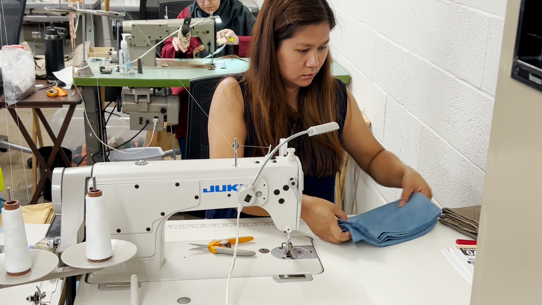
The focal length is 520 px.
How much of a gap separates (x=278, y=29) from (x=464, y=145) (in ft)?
2.08

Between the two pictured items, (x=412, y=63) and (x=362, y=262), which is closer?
(x=362, y=262)

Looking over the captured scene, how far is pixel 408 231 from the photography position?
1.25 m

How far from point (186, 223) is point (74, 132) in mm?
2948

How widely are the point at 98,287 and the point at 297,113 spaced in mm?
798

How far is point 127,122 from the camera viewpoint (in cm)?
390

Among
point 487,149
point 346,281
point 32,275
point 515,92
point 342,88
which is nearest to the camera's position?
point 515,92

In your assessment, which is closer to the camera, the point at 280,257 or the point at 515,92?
the point at 515,92

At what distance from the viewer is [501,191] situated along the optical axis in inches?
25.5

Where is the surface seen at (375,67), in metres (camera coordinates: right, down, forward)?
(0.45, -0.37, 2.28)

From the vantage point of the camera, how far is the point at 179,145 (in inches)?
118

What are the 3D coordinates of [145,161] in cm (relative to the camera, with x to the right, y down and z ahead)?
(-26, 2, 108)

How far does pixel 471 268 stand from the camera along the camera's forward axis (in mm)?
1134

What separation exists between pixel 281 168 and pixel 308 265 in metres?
0.22

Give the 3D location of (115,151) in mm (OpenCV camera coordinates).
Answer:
(-872, -7, 2943)

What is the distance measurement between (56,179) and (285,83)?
2.61ft

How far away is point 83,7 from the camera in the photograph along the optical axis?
2.66m

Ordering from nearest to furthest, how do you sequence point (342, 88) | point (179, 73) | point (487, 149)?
1. point (487, 149)
2. point (342, 88)
3. point (179, 73)

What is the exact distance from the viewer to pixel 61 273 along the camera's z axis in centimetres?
95

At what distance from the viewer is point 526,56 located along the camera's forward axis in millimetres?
602

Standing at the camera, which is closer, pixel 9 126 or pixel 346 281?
pixel 346 281

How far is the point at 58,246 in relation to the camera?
40.9 inches

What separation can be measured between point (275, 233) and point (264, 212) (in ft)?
0.40
